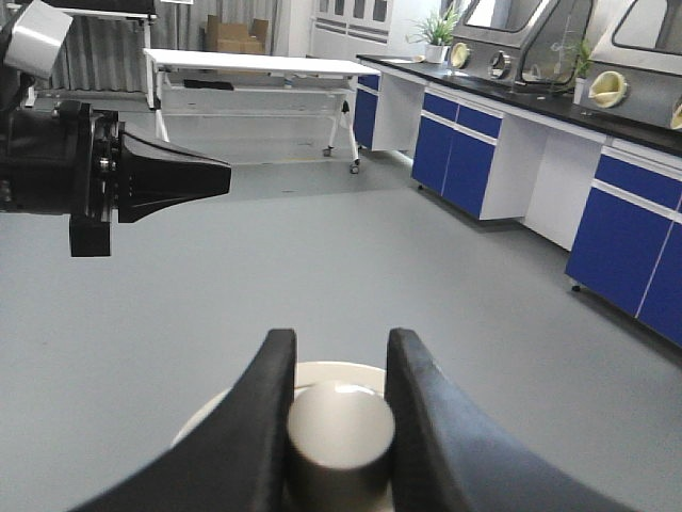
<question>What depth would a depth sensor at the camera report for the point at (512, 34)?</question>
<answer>2.83 meters.</answer>
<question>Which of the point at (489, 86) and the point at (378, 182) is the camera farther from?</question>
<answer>The point at (378, 182).</answer>
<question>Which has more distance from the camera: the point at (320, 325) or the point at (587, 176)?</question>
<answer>The point at (587, 176).</answer>
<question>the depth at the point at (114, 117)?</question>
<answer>0.35 meters.</answer>
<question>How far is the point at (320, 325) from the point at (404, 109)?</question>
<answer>2.45 meters.</answer>
